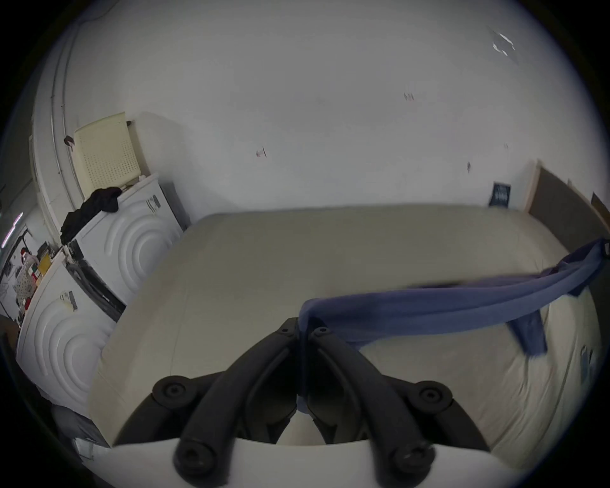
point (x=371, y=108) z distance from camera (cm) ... 53.0
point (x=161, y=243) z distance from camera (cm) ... 76.4
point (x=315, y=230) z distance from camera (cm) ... 62.4
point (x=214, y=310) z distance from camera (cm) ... 40.8
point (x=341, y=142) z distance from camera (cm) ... 64.3
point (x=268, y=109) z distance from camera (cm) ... 59.1
